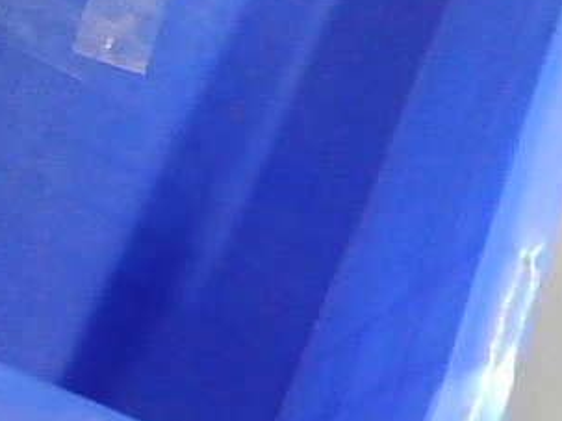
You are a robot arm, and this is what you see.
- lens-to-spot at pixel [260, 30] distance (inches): 15.8
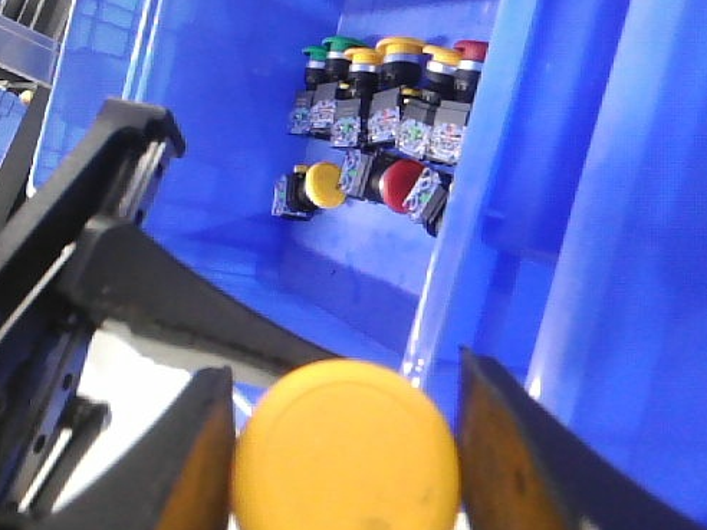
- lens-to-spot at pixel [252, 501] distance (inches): 4.0
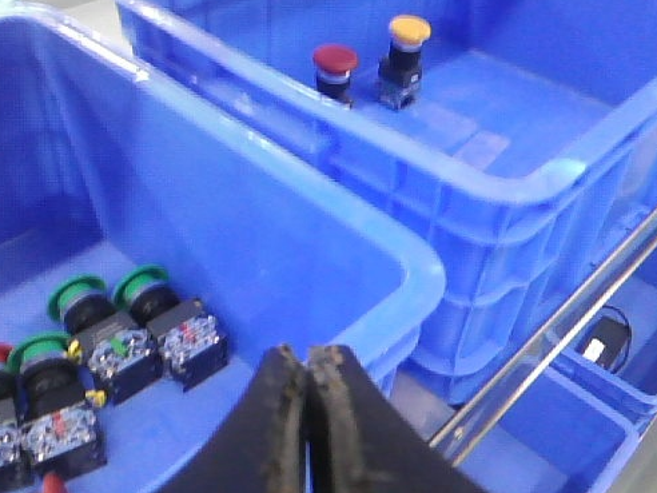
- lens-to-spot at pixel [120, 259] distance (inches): 18.5
